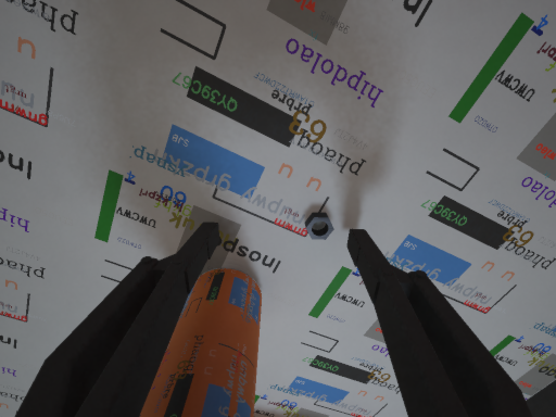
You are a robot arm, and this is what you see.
camera to the surface at (306, 91) distance pls
Answer in centimetres. A rough figure will do. Just the number.
Answer: 13
camera to the can at (211, 351) distance pls
Answer in centimetres. A rough figure will do. Just the number.
Answer: 12
camera to the nut at (318, 232) distance pls
Answer in centimetres. A rough figure will do. Just the number.
Answer: 16
camera to the surface at (465, 98) distance pls
Answer in centimetres. A rough figure will do. Just the number.
Answer: 13
camera to the surface at (382, 142) distance pls
Answer in centimetres. A rough figure will do. Just the number.
Answer: 14
camera to the surface at (506, 15) distance pls
Answer in centimetres. A rough figure will do. Just the number.
Answer: 12
